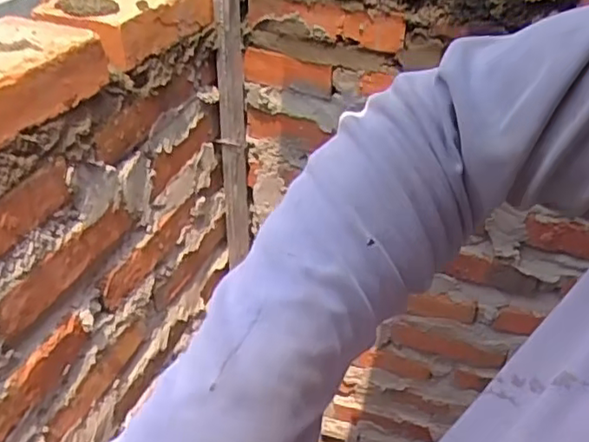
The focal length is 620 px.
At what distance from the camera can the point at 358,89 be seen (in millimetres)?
739

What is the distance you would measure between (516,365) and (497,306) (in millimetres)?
655

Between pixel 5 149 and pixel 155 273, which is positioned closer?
pixel 5 149

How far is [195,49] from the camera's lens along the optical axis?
0.69m

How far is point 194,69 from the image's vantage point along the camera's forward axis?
707mm

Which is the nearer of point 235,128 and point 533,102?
point 533,102

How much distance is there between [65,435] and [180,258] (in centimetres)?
23.0

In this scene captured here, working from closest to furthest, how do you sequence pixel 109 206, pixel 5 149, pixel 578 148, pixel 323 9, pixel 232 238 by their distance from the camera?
pixel 578 148, pixel 5 149, pixel 109 206, pixel 323 9, pixel 232 238

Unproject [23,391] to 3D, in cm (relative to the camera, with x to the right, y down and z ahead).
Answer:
(-22.7, 14.5, 57.2)

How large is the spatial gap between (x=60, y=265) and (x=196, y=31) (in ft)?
0.92

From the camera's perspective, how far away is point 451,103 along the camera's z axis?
0.944 feet

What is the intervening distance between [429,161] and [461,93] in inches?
1.41

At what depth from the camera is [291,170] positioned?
839 millimetres

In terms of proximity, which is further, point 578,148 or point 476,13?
point 476,13

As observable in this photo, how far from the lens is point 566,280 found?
802mm

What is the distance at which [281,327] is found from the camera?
24.6 cm

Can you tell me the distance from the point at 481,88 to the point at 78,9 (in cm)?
43.2

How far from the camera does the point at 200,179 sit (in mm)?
803

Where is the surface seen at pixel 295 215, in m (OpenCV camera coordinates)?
(0.001, -0.002, 0.280)

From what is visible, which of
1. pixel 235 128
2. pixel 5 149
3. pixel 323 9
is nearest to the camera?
pixel 5 149

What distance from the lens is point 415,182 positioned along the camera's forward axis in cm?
28.8

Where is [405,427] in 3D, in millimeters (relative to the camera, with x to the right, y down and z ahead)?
(194, 359, 1068)

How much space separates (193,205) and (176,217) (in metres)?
0.04
